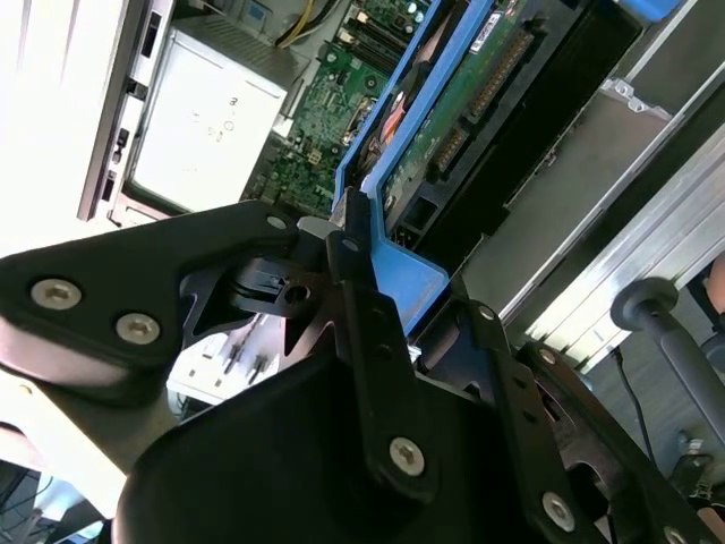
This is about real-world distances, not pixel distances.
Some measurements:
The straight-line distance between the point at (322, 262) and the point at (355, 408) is 50 millimeters.
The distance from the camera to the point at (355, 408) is 71 millimeters.
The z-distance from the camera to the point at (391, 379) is 79 millimeters.
